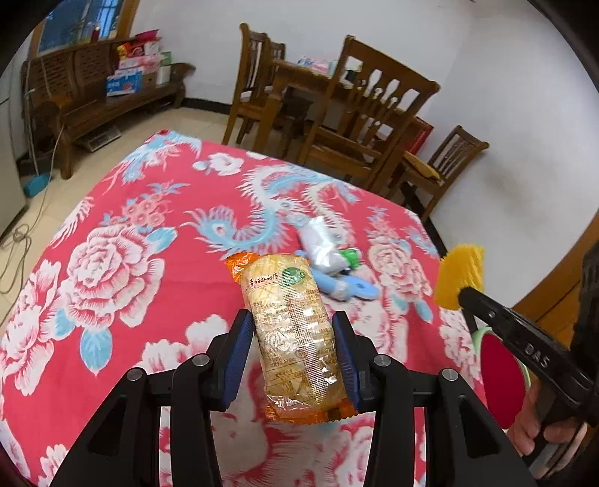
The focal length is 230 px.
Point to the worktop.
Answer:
(112,262)

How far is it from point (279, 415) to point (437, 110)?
265.2 centimetres

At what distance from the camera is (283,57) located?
1565 mm

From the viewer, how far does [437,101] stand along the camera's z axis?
1.653 metres

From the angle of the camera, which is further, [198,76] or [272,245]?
[198,76]

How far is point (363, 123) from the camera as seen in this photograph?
2.750 feet

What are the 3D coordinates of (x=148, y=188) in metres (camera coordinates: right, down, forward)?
(-0.188, -0.087, 0.245)

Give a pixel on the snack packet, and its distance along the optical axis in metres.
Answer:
(295, 329), 0.106 metres

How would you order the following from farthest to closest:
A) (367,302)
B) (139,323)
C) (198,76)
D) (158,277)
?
(198,76), (367,302), (158,277), (139,323)

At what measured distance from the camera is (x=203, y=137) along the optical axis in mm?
1610

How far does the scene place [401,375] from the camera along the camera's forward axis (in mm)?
64

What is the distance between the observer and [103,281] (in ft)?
0.503

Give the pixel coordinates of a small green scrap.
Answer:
[350,256]

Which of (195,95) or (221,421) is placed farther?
(195,95)

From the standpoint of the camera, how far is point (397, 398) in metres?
0.054

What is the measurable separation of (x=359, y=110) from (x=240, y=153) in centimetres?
69.2

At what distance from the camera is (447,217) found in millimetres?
1458

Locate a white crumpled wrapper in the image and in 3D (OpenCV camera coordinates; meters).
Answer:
[322, 243], at (0.029, -0.013, 0.241)

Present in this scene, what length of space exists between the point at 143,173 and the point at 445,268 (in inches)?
15.15

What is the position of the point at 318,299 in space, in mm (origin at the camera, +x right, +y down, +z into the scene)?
(12, 23, 121)

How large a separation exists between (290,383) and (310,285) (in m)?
0.053
